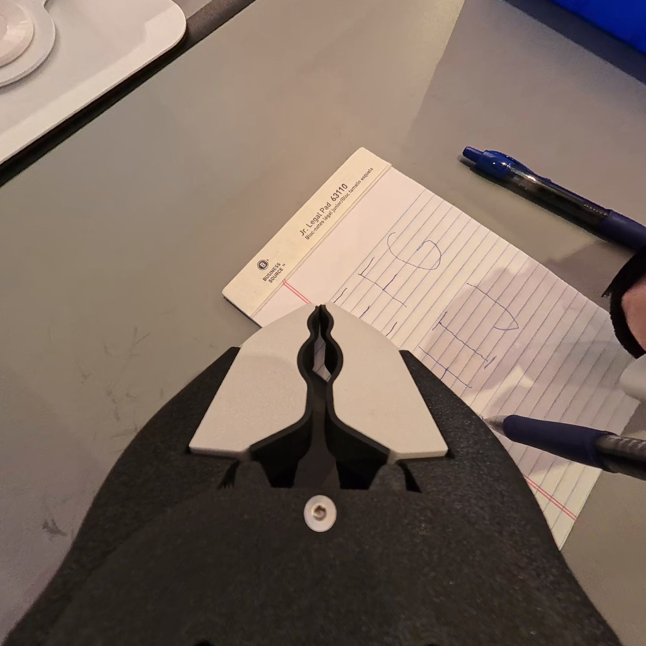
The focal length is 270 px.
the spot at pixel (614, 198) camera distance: 16.8 cm
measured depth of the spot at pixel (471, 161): 17.3 cm
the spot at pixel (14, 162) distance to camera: 16.9 cm
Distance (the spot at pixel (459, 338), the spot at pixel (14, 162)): 28.8 cm
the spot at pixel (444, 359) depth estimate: 14.3 cm
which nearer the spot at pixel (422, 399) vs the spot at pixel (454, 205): the spot at pixel (422, 399)
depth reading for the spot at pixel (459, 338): 14.6 cm
